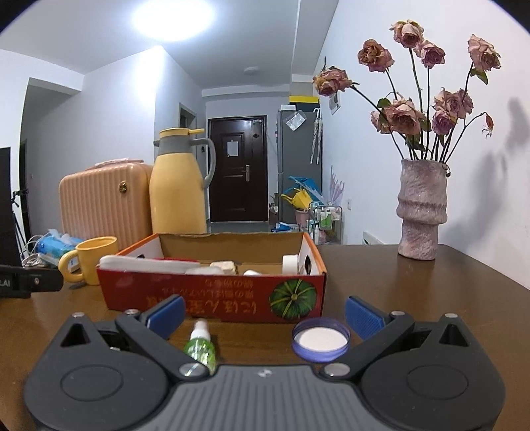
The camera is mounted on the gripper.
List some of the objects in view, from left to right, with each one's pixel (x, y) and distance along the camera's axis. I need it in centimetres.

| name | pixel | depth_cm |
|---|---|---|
| yellow mug | [89, 252] | 38.3 |
| pink suitcase | [111, 198] | 52.3 |
| yellow thermos jug | [177, 186] | 52.9 |
| green spray bottle | [200, 347] | 21.7 |
| red cardboard box | [260, 293] | 29.5 |
| white tape roll | [290, 262] | 42.0 |
| gray refrigerator | [294, 148] | 293.2 |
| yellow watering can | [301, 200] | 266.4 |
| round purple container | [319, 356] | 23.2 |
| dried pink rose | [331, 80] | 38.1 |
| dried pink rose | [372, 54] | 35.1 |
| dried pink rose | [382, 126] | 53.7 |
| dried pink rose | [402, 117] | 34.6 |
| pink stone vase | [422, 196] | 47.6 |
| dried pink rose | [442, 123] | 35.9 |

